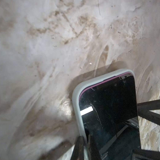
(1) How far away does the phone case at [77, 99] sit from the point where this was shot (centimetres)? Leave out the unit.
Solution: 8
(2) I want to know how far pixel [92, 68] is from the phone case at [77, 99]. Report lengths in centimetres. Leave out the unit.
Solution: 3
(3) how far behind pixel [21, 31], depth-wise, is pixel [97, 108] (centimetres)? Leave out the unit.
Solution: 2
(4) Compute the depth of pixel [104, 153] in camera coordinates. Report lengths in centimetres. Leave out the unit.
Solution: 10
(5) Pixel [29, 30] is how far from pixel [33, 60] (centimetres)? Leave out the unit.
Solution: 2
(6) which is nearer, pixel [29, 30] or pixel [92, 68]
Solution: pixel [29, 30]
